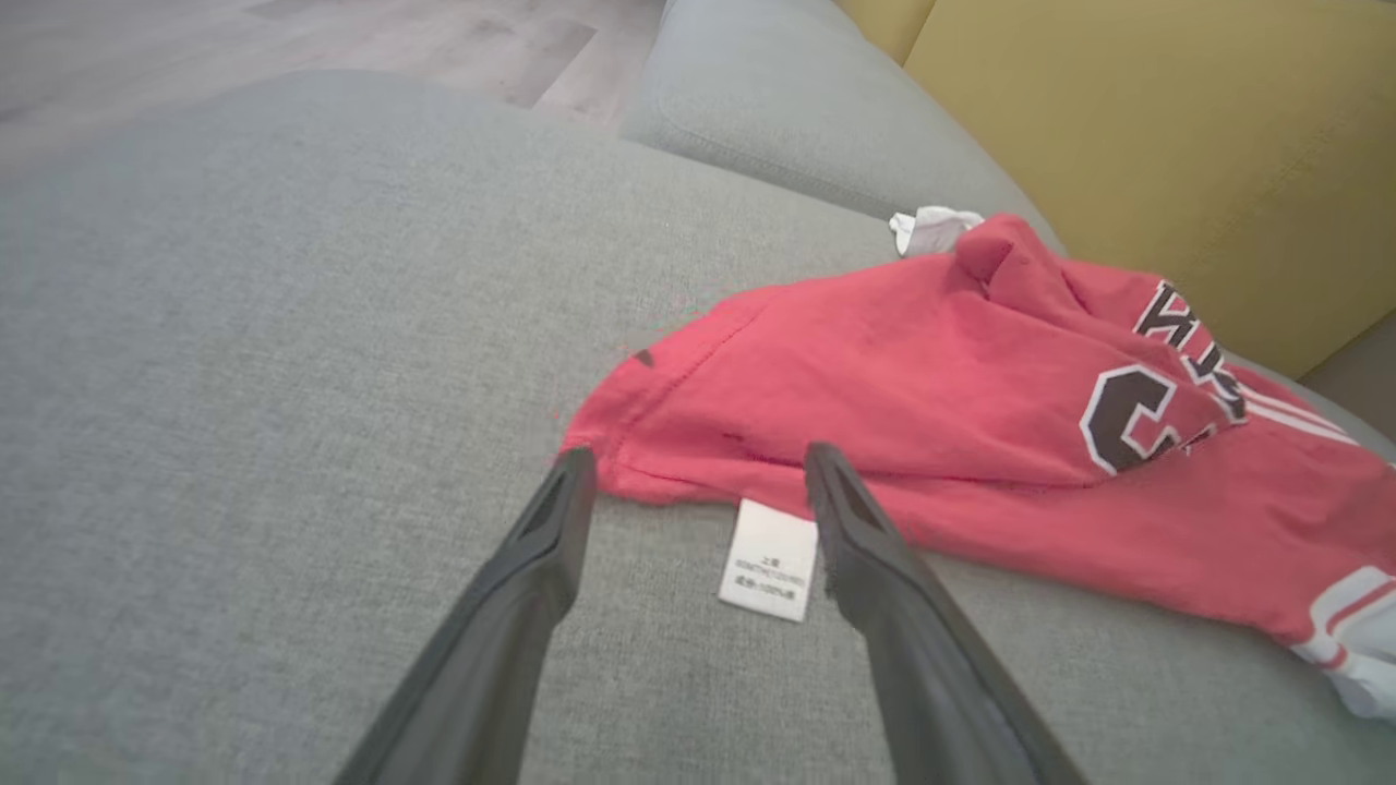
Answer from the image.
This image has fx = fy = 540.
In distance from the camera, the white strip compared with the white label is farther.
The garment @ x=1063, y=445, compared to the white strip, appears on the left side in the image.
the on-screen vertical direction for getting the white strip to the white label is down
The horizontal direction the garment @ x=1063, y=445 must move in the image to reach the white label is left.
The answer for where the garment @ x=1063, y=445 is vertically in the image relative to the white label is up.
